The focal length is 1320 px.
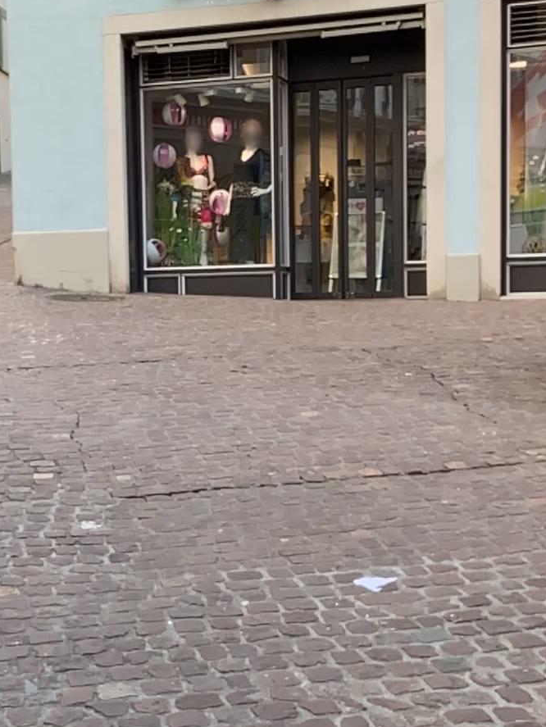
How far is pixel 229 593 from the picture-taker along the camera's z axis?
4.10 m

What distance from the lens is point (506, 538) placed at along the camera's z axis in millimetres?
4607

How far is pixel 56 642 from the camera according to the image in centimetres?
368

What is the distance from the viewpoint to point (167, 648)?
3.65 m

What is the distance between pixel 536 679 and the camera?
342cm
